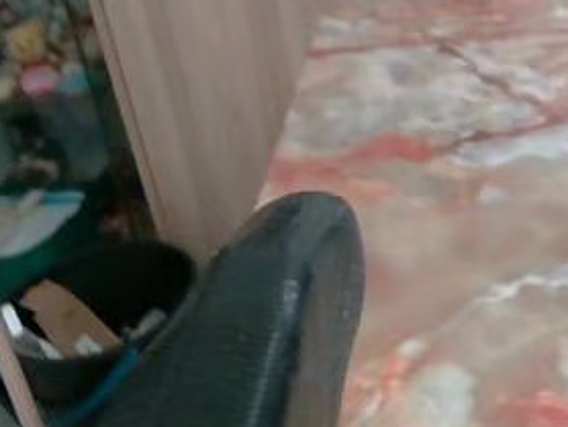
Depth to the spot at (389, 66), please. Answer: Depth: 28.8 inches.
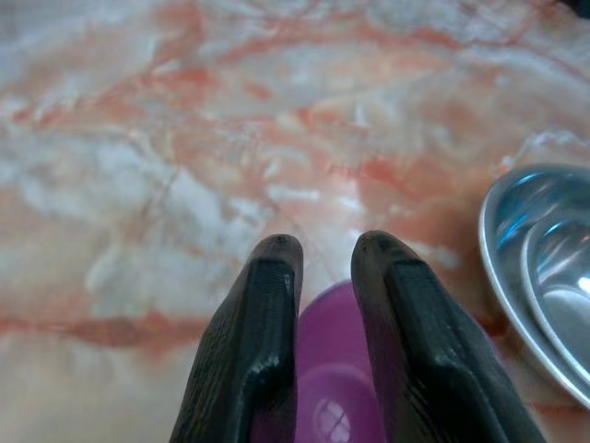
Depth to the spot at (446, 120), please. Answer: Depth: 13.7 inches.
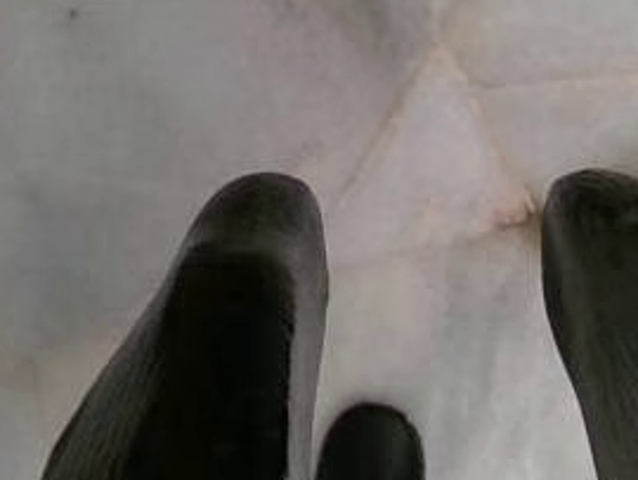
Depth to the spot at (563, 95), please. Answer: Depth: 25.9 inches.
